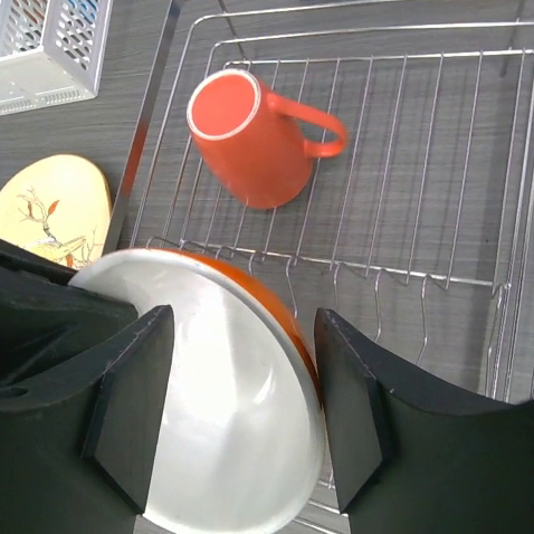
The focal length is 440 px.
Input: Which way should a virtual pan shift the view, left or right, so that the dish rack seen at <432, 232> drifts toward the edge?
Output: left
Input: Between the dish rack seen at <432, 232> and the image centre, which has the larger pixel x-coordinate, the centre or the object?
Output: the object
